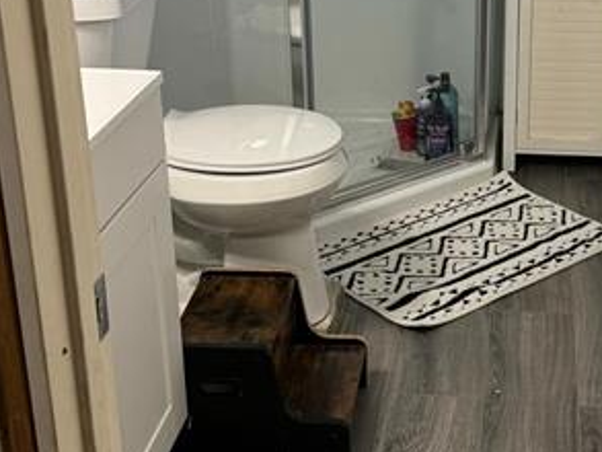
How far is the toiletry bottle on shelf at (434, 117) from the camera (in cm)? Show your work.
Edge pixels: (434, 74), (437, 159)
Real size ≈ 26.4 cm
Size in pixels = √((437 - 434)² + (159 - 74)²) = 85 px
Focal length ≈ 1120 px
Depth = focal length × real size / size in pixels = 1120 × 26.4 / 85 = 347.9 cm
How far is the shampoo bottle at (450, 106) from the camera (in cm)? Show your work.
Edge pixels: (441, 73), (458, 148)
Real size ≈ 24.2 cm
Size in pixels = √((458 - 441)² + (148 - 73)²) = 77 px
Depth = focal length × real size / size in pixels = 1120 × 24.2 / 77 = 352.0 cm
